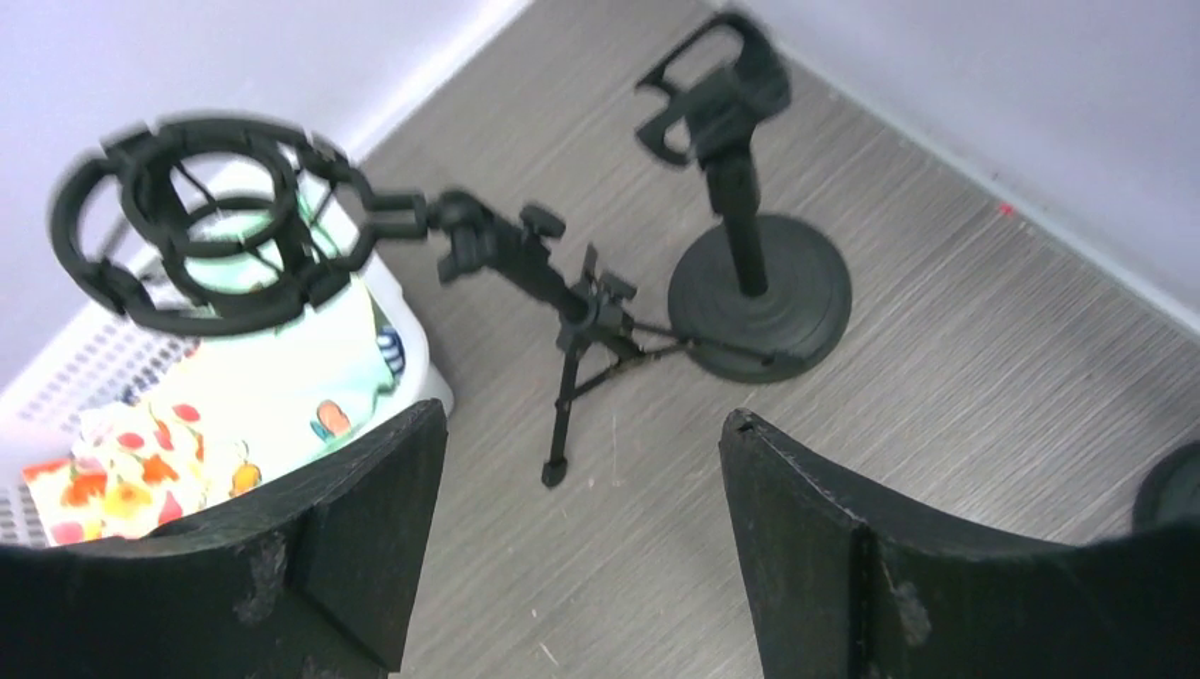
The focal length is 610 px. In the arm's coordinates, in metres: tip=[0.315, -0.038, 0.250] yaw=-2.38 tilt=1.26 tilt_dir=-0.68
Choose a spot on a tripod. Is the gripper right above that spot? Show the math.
Tripod: at (566, 304)
Spot straight below the gripper: (730, 513)
Offset right in the picture ≈ -0.053 m
Offset up in the picture ≈ 0.088 m
Picture right, in the arm's axes = (cos(yaw), sin(yaw)) = (cos(-2.38), sin(-2.38)) = (-0.724, -0.690)
Picture up, in the arm's axes = (-sin(yaw), cos(yaw)) = (0.690, -0.724)
Move = offset right · picture right + offset up · picture up = -0.053 · (-0.724, -0.690) + 0.088 · (0.690, -0.724) = (0.099, -0.027) m
Goal = tip + move = (0.315, -0.038) + (0.099, -0.027) = (0.414, -0.065) m
Distance to move = √(0.099² + (-0.027)²) = 0.103 m
Lined up (within 0.02 m)? 0.103 ≥ 0.02, so no
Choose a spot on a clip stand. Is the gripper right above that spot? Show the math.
Clip stand: at (749, 269)
Spot straight below the gripper: (730, 513)
Offset right in the picture ≈ 0.029 m
Offset up in the picture ≈ 0.124 m
Picture right, in the arm's axes = (cos(yaw), sin(yaw)) = (cos(-2.38), sin(-2.38)) = (-0.724, -0.690)
Picture up, in the arm's axes = (-sin(yaw), cos(yaw)) = (0.690, -0.724)
Move = offset right · picture right + offset up · picture up = 0.029 · (-0.724, -0.690) + 0.124 · (0.690, -0.724) = (0.065, -0.110) m
Goal = tip + move = (0.315, -0.038) + (0.065, -0.110) = (0.380, -0.148) m
Distance to move = √(0.065² + (-0.110)²) = 0.128 m
Lined up (within 0.02 m)? 0.128 ≥ 0.02, so no
